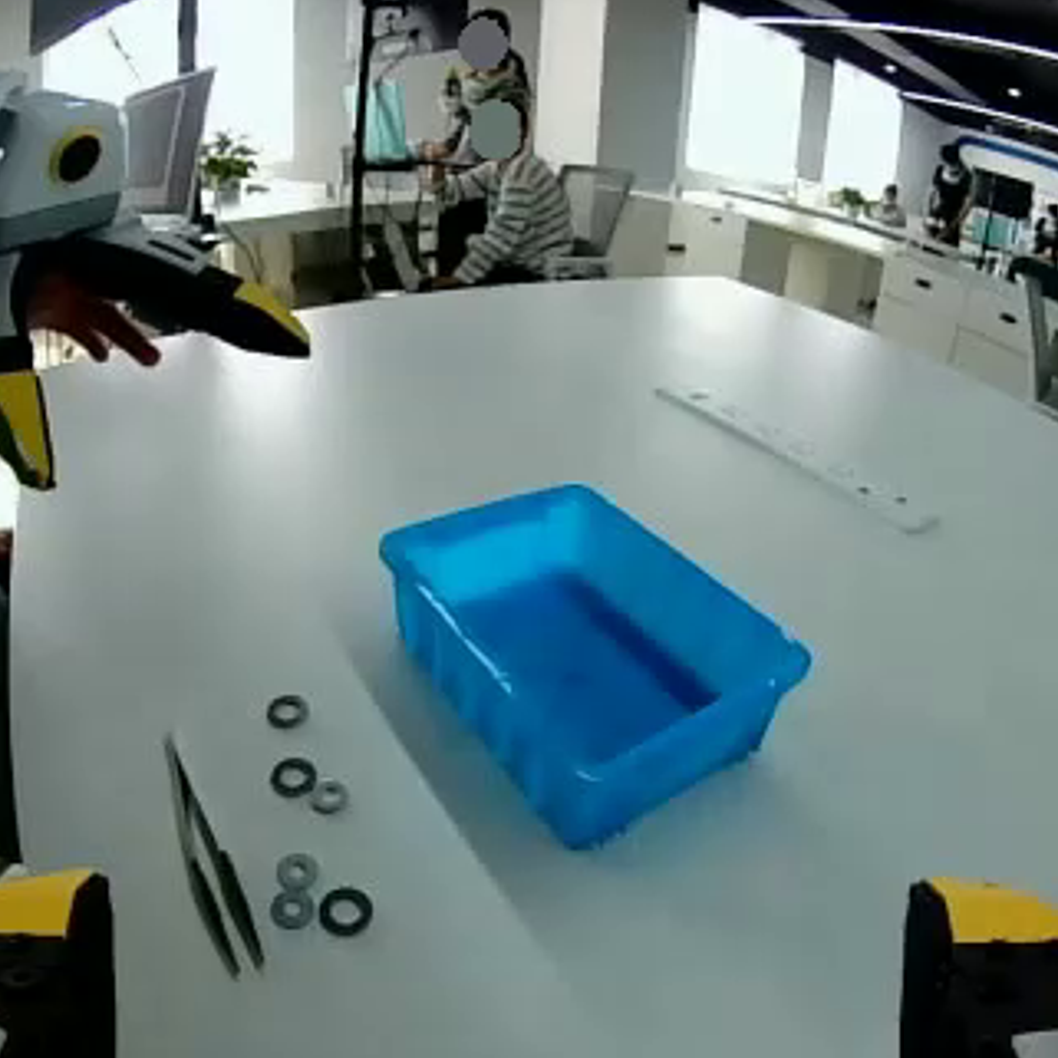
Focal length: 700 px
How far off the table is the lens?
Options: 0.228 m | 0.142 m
0.228 m
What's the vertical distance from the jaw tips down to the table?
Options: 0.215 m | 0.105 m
0.105 m
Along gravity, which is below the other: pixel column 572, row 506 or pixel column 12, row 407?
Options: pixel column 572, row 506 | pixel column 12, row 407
pixel column 572, row 506
